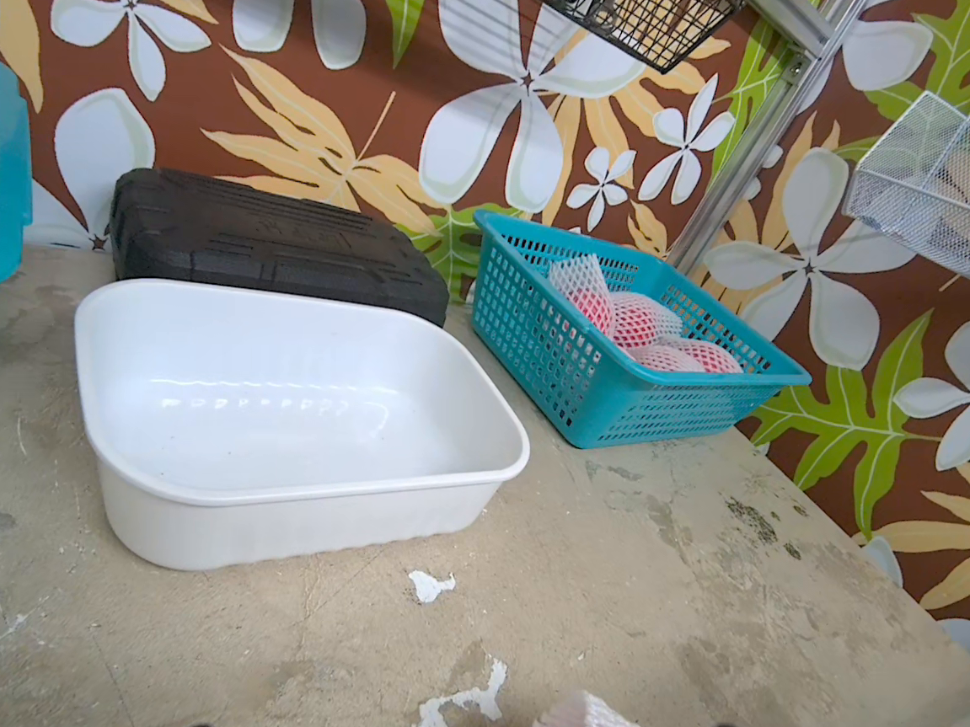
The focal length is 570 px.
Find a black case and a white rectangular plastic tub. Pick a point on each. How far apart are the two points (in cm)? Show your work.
Black case: at (205, 229), depth ≈ 38.6 cm
White rectangular plastic tub: at (294, 426), depth ≈ 37.9 cm
Offset across the image ≈ 14.1 cm
Depth offset = 38.6 - 37.9 = 0.7 cm
Total distance = √(offset across the image² + depth offset²) = √(14.1² + 0.7²) = 14.1 cm
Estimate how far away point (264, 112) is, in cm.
46.6
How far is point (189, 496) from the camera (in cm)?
22.9
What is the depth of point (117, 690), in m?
0.23
